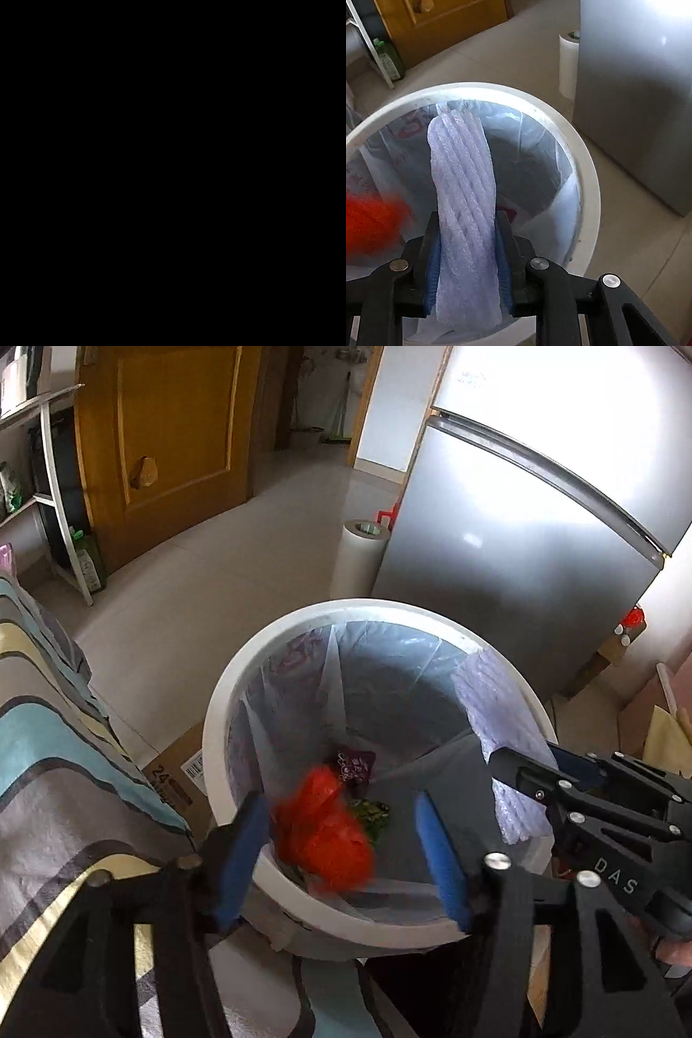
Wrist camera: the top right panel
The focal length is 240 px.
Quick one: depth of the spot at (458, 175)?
11.1 centimeters

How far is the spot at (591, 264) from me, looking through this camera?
56.7 centimeters

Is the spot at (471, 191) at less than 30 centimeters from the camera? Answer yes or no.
yes

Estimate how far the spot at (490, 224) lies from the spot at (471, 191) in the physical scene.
1.7 centimeters

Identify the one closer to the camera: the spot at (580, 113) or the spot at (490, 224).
the spot at (490, 224)

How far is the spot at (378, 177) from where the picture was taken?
23.0 centimeters

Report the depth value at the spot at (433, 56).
116.0 centimeters

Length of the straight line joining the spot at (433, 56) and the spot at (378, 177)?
117.9 centimeters

